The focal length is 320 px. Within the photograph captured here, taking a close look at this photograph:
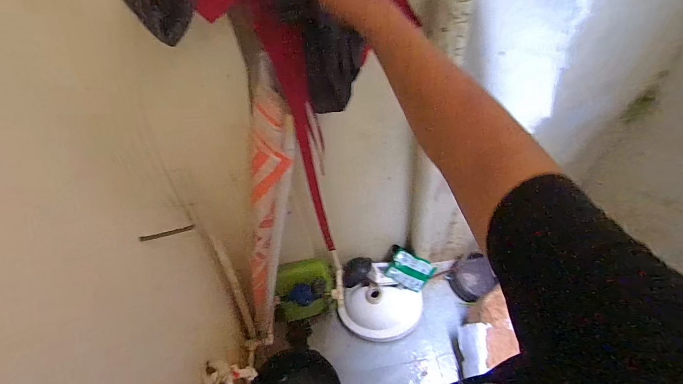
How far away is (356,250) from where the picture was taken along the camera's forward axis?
5.575ft

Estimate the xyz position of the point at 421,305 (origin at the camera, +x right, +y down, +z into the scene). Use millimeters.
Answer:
(381, 542, 1533)

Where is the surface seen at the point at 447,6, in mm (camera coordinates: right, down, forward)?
(216, -376, 652)

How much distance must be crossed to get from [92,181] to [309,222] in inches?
31.33

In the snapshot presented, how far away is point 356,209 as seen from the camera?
1.606 m

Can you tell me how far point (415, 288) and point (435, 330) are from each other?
22.2cm

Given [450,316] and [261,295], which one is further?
[450,316]

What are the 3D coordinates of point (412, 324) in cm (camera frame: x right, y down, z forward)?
(33.7, 63.0, 152.2)

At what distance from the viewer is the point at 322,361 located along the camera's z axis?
4.043ft

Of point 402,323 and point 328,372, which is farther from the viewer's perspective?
point 402,323

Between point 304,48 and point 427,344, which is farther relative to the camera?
point 427,344

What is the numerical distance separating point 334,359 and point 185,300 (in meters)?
0.825

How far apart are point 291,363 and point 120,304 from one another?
0.715 meters

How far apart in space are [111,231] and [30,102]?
30.1 centimetres

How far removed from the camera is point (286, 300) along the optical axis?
4.863 ft

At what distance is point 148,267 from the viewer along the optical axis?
817mm

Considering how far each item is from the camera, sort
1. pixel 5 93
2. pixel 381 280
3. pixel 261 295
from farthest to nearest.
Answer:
1. pixel 381 280
2. pixel 261 295
3. pixel 5 93

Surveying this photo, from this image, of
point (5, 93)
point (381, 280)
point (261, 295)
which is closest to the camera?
point (5, 93)

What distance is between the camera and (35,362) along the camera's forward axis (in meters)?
0.550

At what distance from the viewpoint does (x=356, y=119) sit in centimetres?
139.5

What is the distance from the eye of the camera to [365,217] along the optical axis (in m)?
1.601

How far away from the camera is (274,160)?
82.0 centimetres

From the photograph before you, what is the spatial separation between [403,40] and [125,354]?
864mm
